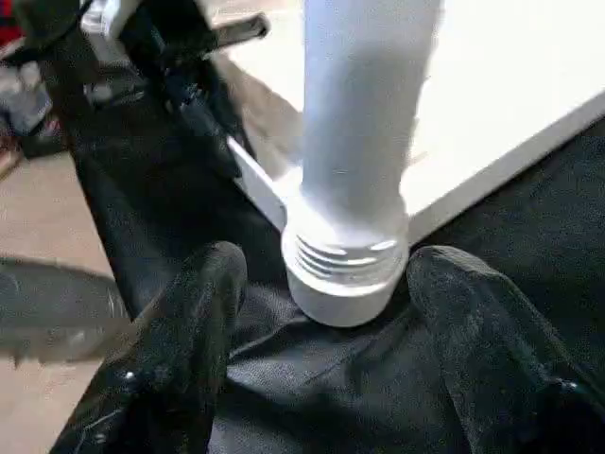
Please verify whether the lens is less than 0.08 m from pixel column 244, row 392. no
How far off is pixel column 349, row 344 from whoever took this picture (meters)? ~0.202 m
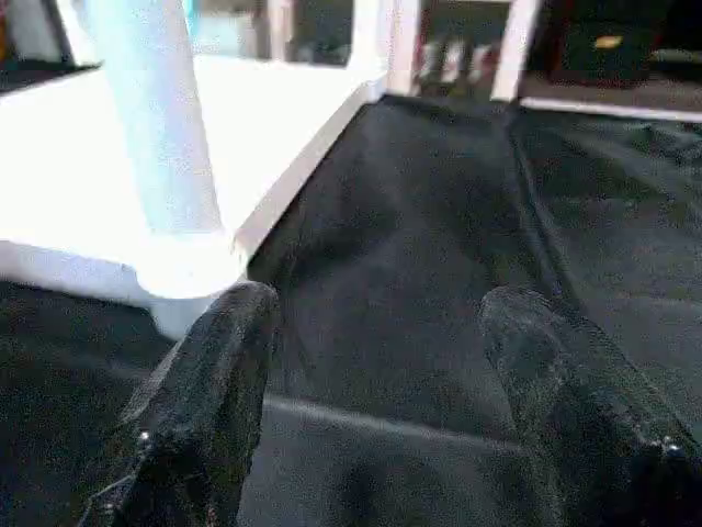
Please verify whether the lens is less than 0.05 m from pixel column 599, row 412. no
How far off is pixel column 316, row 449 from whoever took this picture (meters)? ~0.198 m
